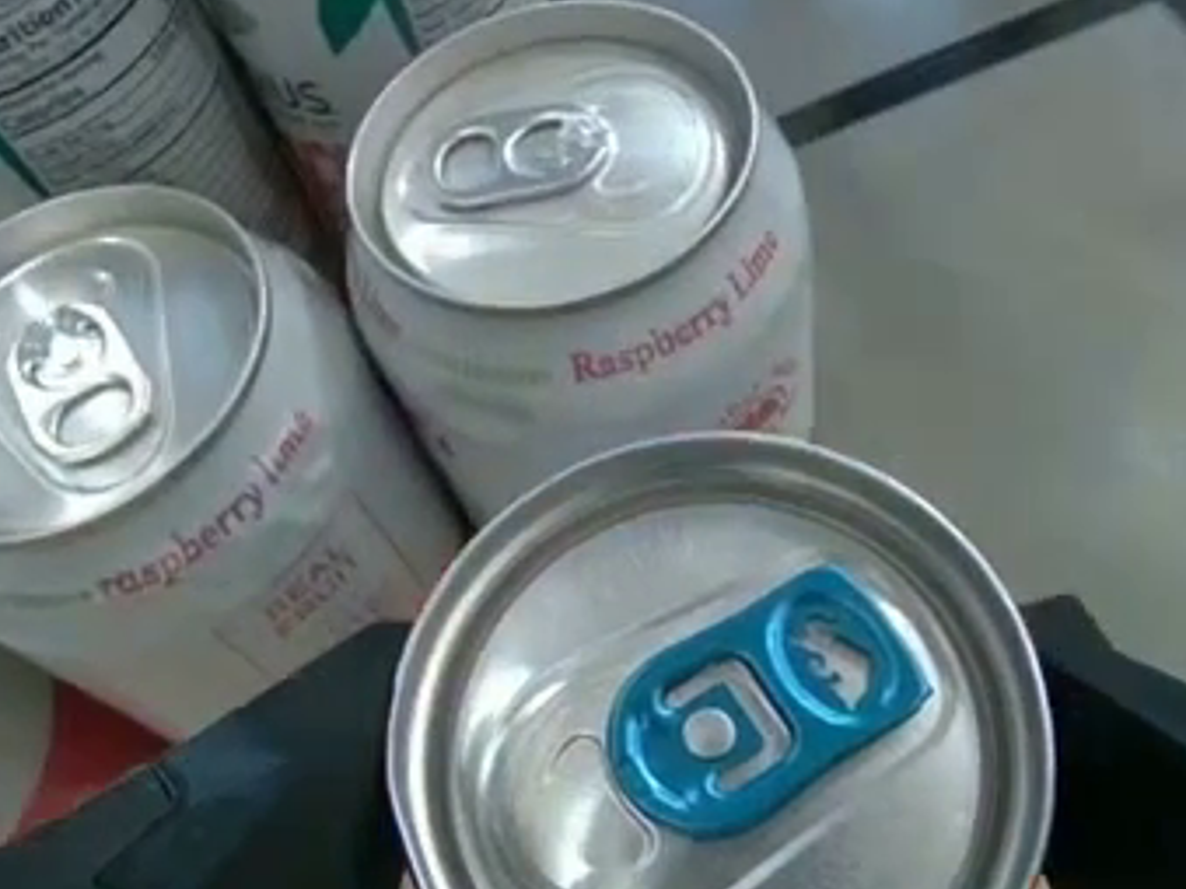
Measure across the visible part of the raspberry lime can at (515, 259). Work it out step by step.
Physical size ≈ 6.4 cm
Opposite edges: (351, 304), (801, 183)
Size in pixels = sqrt((801 - 351)^2 + (304 - 183)^2) = 466 px
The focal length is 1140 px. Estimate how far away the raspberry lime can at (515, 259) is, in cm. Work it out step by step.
Depth = focal length * physical size / size in pixels = 1140 * 6.4 / 466 = 15.7 cm
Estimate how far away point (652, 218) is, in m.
0.145
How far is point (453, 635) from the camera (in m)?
0.092
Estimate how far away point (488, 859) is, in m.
0.087
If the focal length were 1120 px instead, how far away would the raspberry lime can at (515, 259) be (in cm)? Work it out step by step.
Depth = focal length * physical size / size in pixels = 1120 * 6.4 / 466 = 15.4 cm
